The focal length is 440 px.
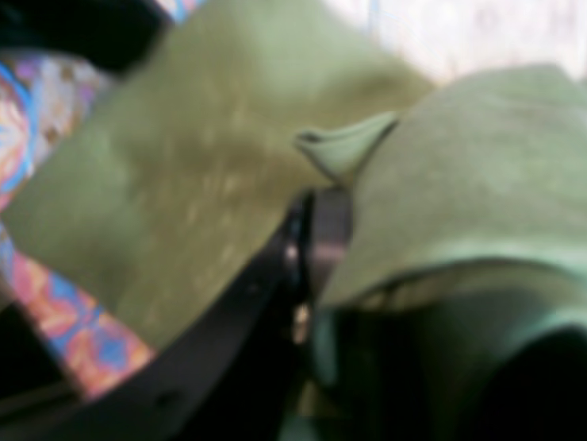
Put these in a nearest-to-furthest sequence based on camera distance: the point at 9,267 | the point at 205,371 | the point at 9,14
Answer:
the point at 205,371 < the point at 9,14 < the point at 9,267

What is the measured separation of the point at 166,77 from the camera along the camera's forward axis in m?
0.206

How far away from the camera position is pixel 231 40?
0.668 feet

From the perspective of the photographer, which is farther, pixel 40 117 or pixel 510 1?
pixel 40 117

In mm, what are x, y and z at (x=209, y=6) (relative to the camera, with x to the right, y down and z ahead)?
(-37, -98, 213)

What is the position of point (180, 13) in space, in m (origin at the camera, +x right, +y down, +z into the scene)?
(-0.054, -0.101, 0.230)

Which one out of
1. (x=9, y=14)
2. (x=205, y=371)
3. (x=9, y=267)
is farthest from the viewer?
(x=9, y=267)

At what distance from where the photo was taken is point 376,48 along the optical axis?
204 mm

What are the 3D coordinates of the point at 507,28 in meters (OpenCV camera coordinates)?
(0.099, -0.088, 0.193)

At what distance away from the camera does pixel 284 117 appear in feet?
0.637

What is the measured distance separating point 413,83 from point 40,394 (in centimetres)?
31.3

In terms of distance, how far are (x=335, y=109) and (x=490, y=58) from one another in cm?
7.6

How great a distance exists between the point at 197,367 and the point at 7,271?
21.3 cm

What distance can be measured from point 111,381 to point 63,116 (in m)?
0.134

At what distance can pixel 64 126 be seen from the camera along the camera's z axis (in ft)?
0.786

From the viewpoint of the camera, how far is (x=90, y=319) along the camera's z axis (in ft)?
0.726

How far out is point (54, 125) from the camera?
0.789ft

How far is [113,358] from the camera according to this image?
0.710ft

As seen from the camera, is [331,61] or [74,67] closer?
[331,61]

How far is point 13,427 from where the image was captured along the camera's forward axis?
27.5 centimetres

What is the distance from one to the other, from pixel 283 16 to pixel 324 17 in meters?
0.019
